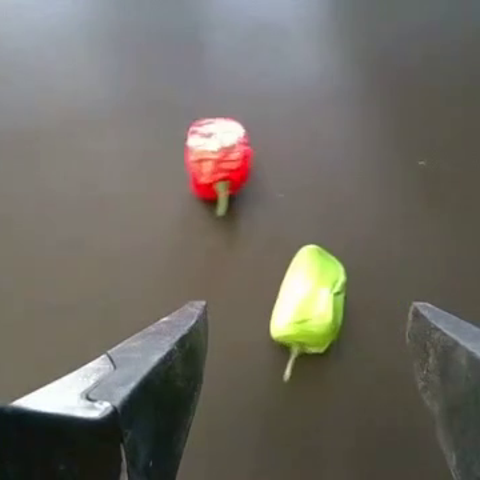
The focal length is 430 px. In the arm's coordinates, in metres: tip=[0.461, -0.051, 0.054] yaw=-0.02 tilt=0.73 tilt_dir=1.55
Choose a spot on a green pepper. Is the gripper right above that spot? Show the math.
Green pepper: at (306, 320)
Where the gripper would land: (301, 347)
Error right in the picture ≈ 0.001 m
Error up in the picture ≈ 0.009 m
Picture right, in the arm's axes = (cos(yaw), sin(yaw)) = (cos(-0.02), sin(-0.02)) = (1.000, -0.020)
Picture up, in the arm's axes = (-sin(yaw), cos(yaw)) = (0.020, 1.000)
Move = error right · picture right + error up · picture up = 0.001 · (1.000, -0.020) + 0.009 · (0.020, 1.000) = (0.001, 0.009) m
Goal = tip + move = (0.461, -0.051) + (0.001, 0.009) = (0.462, -0.042) m
Distance to move = √(0.001² + 0.009²) = 0.009 m
Lined up (within 0.02 m)? 0.009 < 0.02, so yes
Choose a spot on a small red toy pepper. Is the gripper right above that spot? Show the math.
Small red toy pepper: at (218, 155)
Where the gripper would land: (301, 347)
Error right in the picture ≈ -0.032 m
Error up in the picture ≈ 0.073 m
Picture right, in the arm's axes = (cos(yaw), sin(yaw)) = (cos(-0.02), sin(-0.02)) = (1.000, -0.020)
Picture up, in the arm's axes = (-sin(yaw), cos(yaw)) = (0.020, 1.000)
Move = error right · picture right + error up · picture up = -0.032 · (1.000, -0.020) + 0.073 · (0.020, 1.000) = (-0.031, 0.074) m
Goal = tip + move = (0.461, -0.051) + (-0.031, 0.074) = (0.430, 0.023) m
Distance to move = √((-0.031)² + 0.074²) = 0.080 m
Lined up (within 0.02 m)? 0.080 ≥ 0.02, so no
